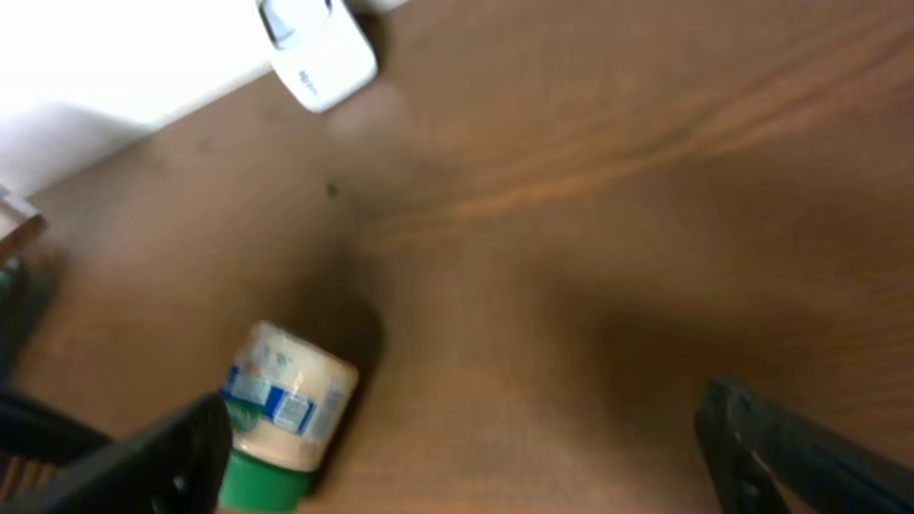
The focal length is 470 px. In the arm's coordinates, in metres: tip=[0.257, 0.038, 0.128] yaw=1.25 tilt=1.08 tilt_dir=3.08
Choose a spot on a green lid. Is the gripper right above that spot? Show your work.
Green lid: at (264, 487)
Spot straight below the gripper: (588, 497)
Offset right in the image ~ -0.141 m
Offset up in the image ~ 0.005 m
Image right, in the arm's axes = (cos(yaw), sin(yaw)) = (cos(1.25), sin(1.25)) = (0.315, 0.949)
Image up, in the arm's axes = (-sin(yaw), cos(yaw)) = (-0.949, 0.315)
Move = offset right * image right + offset up * image up = -0.141 * (0.315, 0.949) + 0.005 * (-0.949, 0.315) = (-0.049, -0.132) m
Goal = tip + move = (0.257, 0.038) + (-0.049, -0.132) = (0.208, -0.094) m
Length of the move = sqrt((-0.049)**2 + (-0.132)**2) = 0.141 m
Lined up (within 0.02 m)? 0.141 >= 0.02, so no
